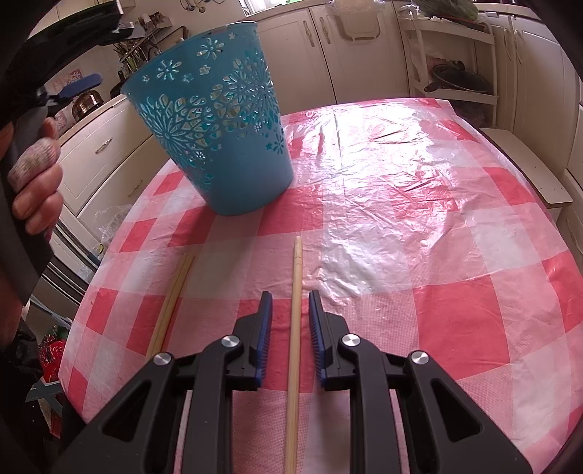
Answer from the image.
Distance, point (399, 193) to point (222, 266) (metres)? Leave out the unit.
0.154

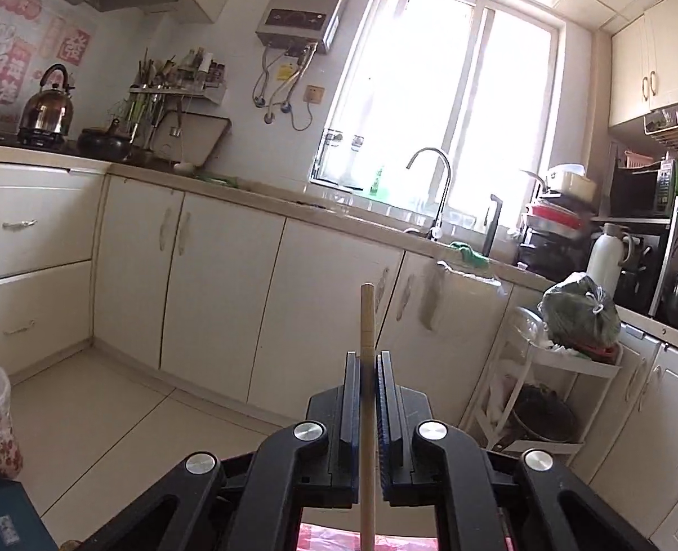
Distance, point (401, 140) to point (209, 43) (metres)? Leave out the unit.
1.147

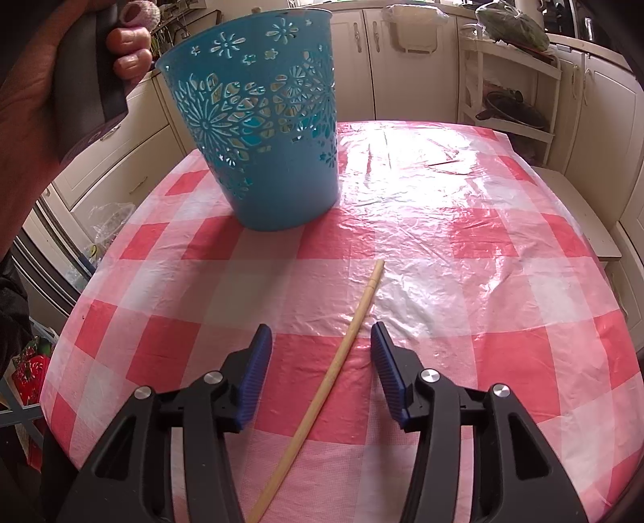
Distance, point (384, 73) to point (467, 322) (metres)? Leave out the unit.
1.040

